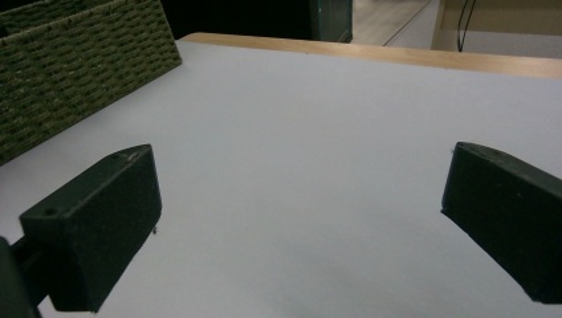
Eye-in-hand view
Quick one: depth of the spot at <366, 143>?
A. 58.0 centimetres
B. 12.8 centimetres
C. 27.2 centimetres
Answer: C.
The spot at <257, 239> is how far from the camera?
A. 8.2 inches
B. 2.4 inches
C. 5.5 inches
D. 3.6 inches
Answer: A.
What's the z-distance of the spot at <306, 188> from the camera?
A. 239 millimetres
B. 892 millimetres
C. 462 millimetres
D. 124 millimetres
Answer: A.
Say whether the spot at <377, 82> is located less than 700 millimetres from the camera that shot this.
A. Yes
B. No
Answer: A.
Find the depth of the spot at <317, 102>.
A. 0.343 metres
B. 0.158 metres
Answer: A.
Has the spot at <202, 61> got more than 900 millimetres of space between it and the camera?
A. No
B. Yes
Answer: A.
